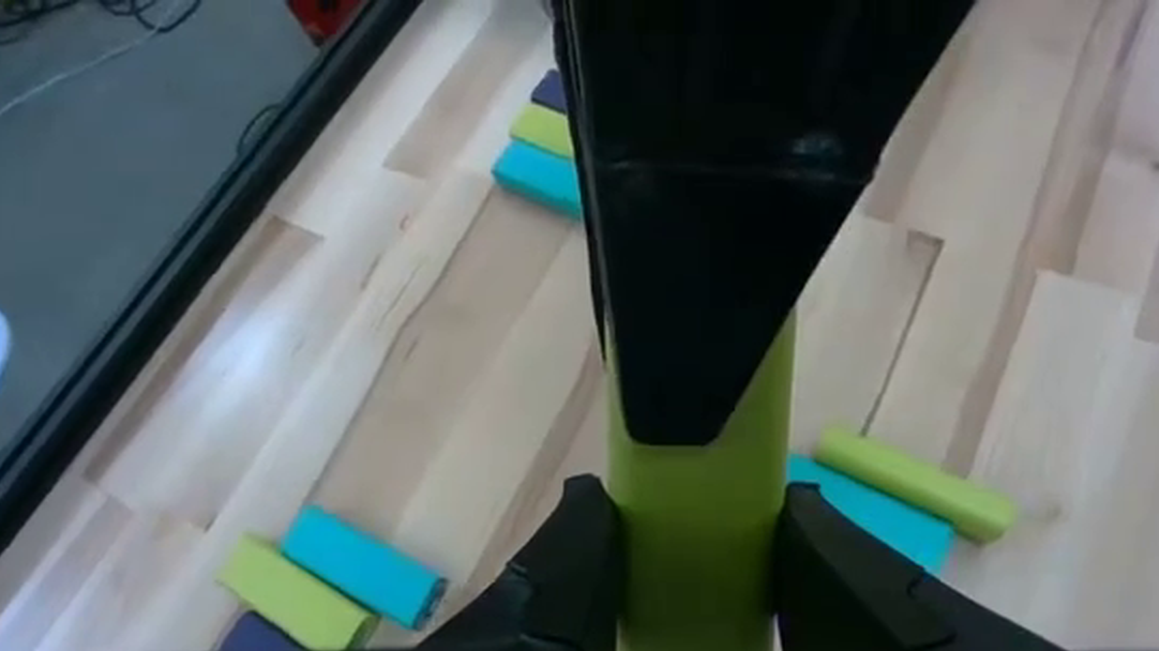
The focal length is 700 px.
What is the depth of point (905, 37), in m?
0.061
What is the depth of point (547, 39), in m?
0.424
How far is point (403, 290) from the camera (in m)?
0.370
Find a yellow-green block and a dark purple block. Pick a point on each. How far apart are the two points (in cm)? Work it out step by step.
Yellow-green block: pixel (286, 596), depth ≈ 30.0 cm
Dark purple block: pixel (543, 93), depth ≈ 38.9 cm
Gap in the image plane ≈ 27.6 cm
Depth gap = 38.9 - 30.0 = 8.9 cm
Distance = √(gap in the image plane² + depth gap²) = √(27.6² + 8.9²) = 29.0 cm
